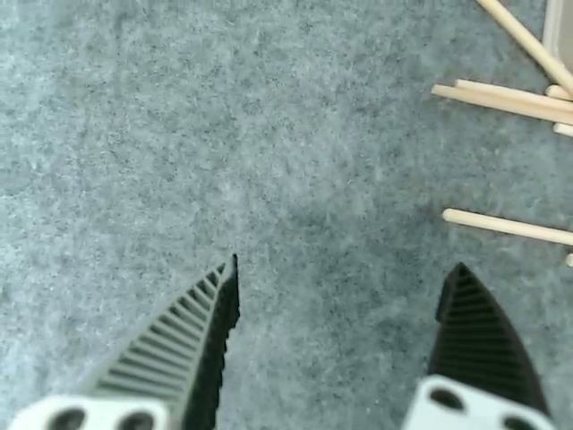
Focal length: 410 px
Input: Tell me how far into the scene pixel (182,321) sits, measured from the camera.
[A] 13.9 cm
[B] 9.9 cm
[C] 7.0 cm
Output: B
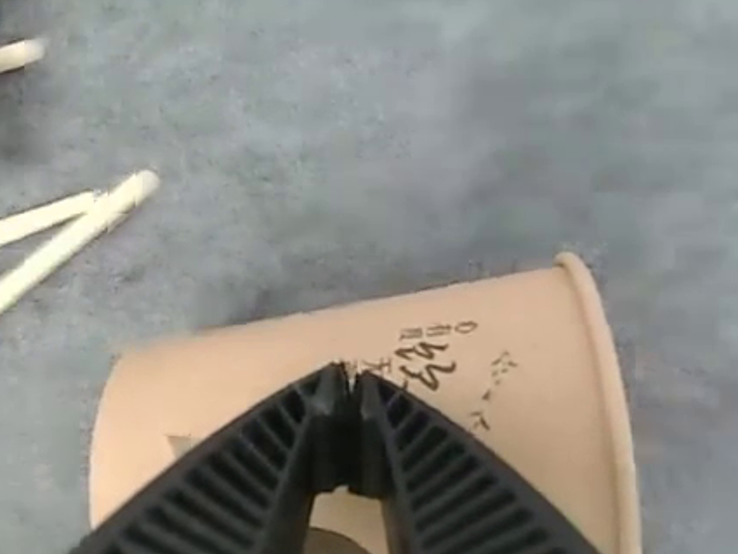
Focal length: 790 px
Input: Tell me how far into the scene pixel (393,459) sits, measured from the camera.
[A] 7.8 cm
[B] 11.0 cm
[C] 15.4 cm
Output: B
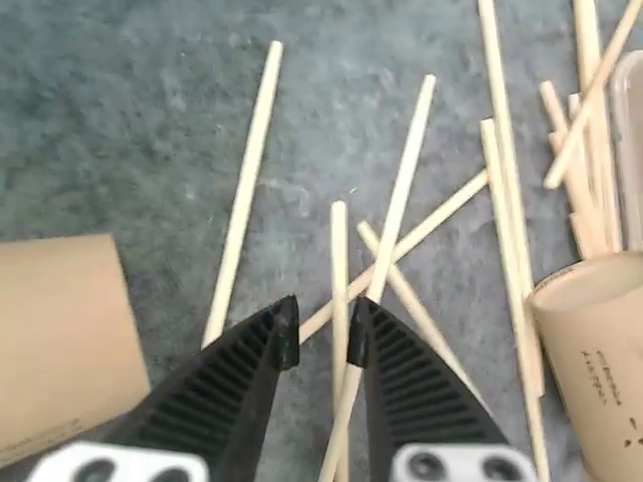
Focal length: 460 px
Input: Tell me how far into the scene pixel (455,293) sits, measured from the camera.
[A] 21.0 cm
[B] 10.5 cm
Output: A
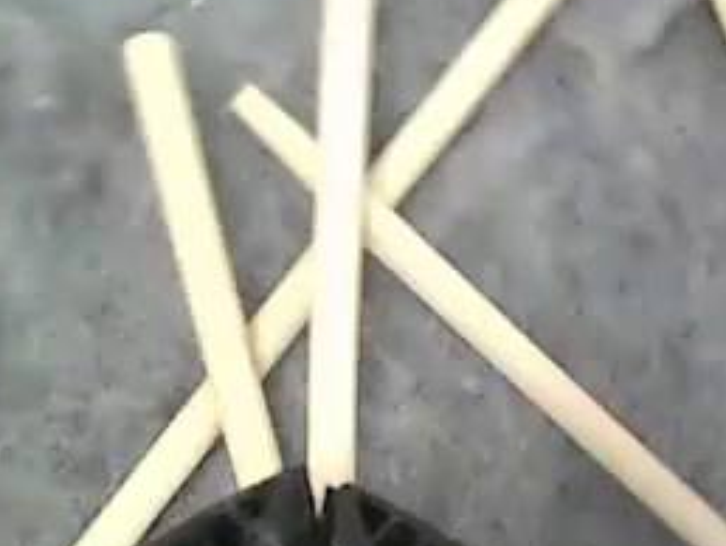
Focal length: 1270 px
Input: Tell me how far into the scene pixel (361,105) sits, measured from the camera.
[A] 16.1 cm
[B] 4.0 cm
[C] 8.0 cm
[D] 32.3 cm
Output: A
